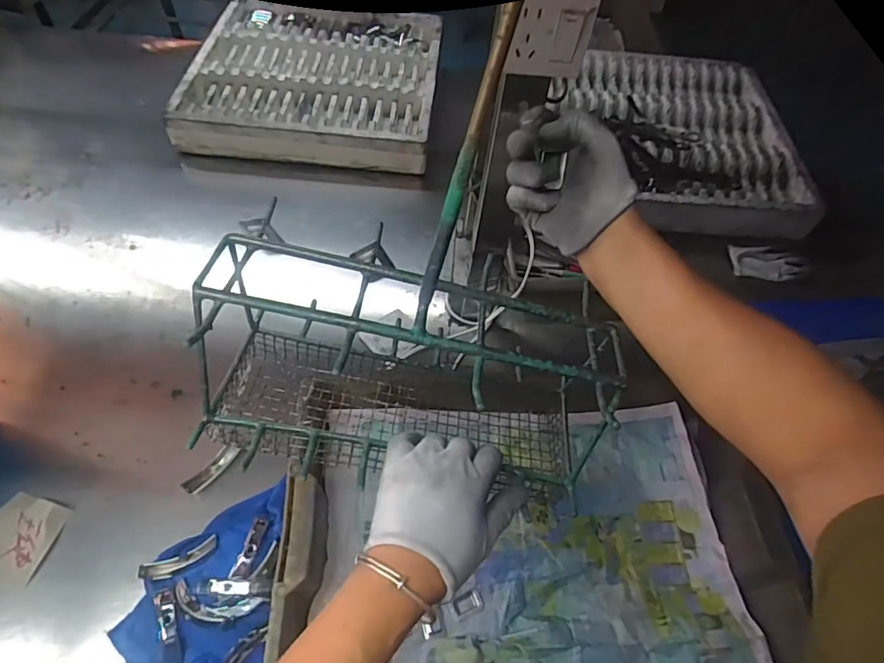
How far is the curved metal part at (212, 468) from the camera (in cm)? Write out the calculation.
Endpoints: (186, 492), (238, 447)
Physical span ≈ 10.0 cm
Apparent span = √((238 - 186)² + (492 - 447)²) = 69 px
Focal length ≈ 510 px
Distance from the camera = focal length × physical span / apparent span = 510 × 10.0 / 69 = 73.9 cm
